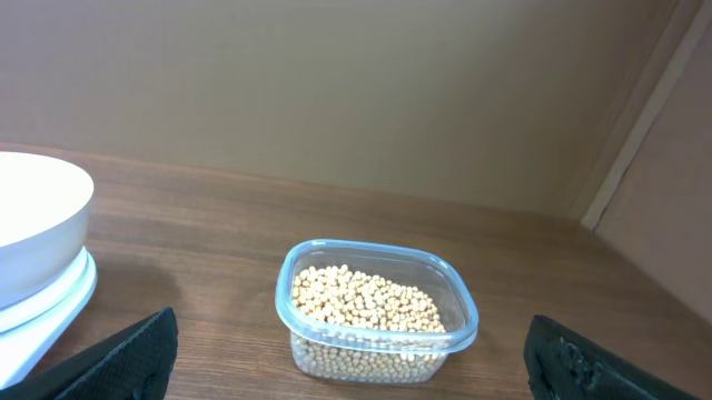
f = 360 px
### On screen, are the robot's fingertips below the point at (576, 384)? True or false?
False

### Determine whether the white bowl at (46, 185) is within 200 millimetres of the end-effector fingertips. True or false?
False

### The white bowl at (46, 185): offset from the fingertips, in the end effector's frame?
278 millimetres left, 51 millimetres down and 225 millimetres forward

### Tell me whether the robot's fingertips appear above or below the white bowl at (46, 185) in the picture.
Below

